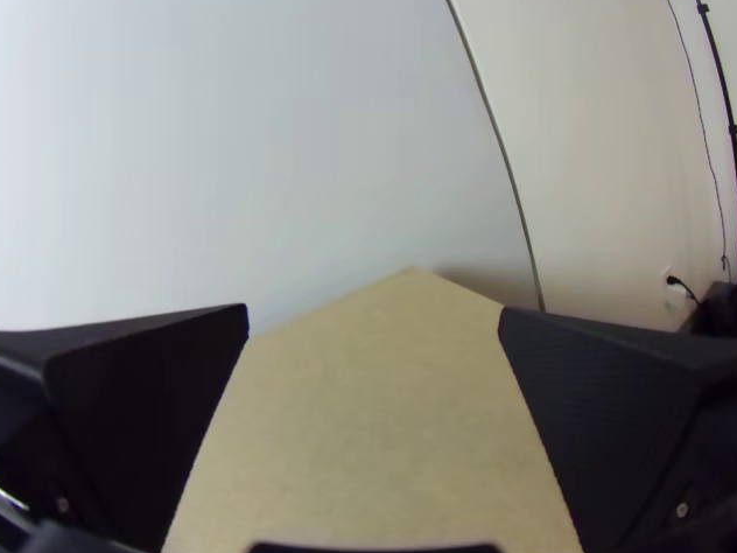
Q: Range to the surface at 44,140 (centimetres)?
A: The distance from the camera to the surface at 44,140 is 42.0 cm.
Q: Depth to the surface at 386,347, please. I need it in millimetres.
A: The surface at 386,347 sits 412 mm from the camera.
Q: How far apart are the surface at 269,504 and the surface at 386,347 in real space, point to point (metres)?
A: The distance of the surface at 269,504 from the surface at 386,347 is about 0.206 m.
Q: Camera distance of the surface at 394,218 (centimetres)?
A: Measured from the camera, the surface at 394,218 is 62.8 cm away.
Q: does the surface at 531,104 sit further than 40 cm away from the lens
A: yes
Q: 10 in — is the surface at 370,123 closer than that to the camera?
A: no
